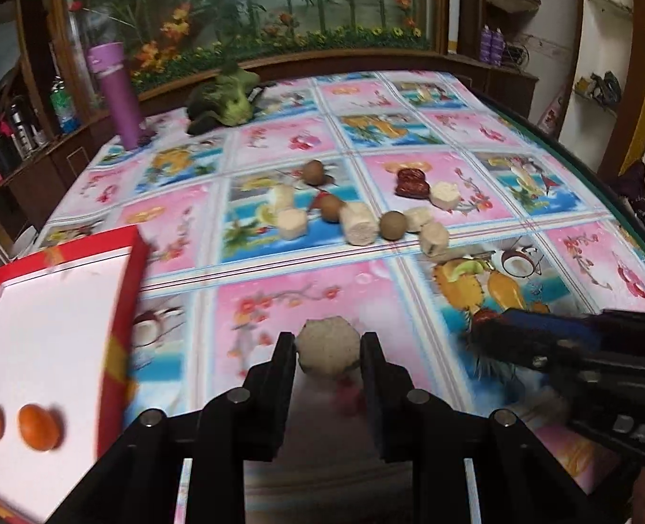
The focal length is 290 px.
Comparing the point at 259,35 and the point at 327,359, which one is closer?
the point at 327,359

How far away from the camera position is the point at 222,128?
401mm

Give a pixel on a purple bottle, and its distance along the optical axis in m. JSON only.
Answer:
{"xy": [115, 94], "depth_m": 0.335}

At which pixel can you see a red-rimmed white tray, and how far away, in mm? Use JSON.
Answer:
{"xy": [131, 283], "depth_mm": 183}

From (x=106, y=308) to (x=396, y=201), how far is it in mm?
258

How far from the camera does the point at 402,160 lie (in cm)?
29.2

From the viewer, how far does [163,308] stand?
0.18 metres

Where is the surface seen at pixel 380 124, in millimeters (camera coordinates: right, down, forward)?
(80, -190, 366)

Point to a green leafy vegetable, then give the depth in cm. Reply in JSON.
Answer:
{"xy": [227, 98], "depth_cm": 35.9}

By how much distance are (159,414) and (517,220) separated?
0.29m

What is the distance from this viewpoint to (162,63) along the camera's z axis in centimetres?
90.2

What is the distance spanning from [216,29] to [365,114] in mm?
1062

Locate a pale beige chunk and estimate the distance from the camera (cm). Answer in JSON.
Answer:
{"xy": [328, 345], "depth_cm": 11.1}

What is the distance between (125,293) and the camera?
169mm

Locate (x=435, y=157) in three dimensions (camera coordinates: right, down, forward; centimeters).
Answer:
(12.6, -11.7, 29.5)

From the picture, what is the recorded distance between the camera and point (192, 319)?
0.582 feet

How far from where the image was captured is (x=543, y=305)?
16.2cm

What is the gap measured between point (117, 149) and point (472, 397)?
2.047 ft

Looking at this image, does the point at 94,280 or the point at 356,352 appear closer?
the point at 356,352

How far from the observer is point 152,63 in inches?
34.56

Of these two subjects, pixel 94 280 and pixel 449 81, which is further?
pixel 449 81
